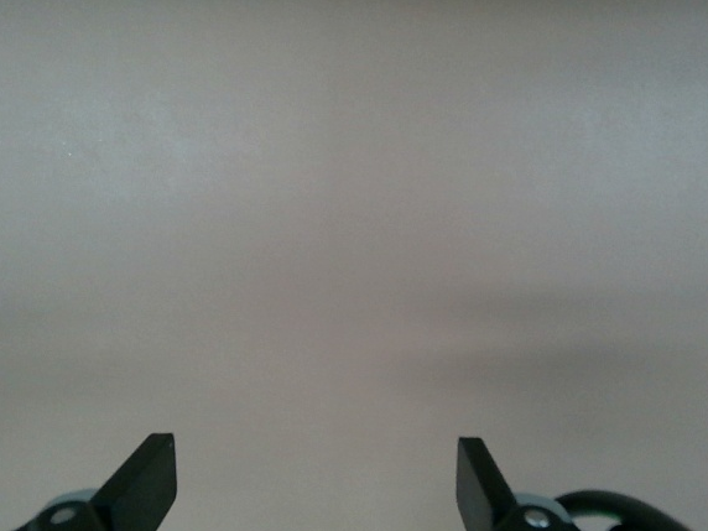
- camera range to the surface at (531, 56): 536 mm
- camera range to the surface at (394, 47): 533 mm
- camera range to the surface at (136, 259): 559 mm
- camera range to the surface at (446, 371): 582 mm
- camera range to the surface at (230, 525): 606 mm
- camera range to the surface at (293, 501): 603 mm
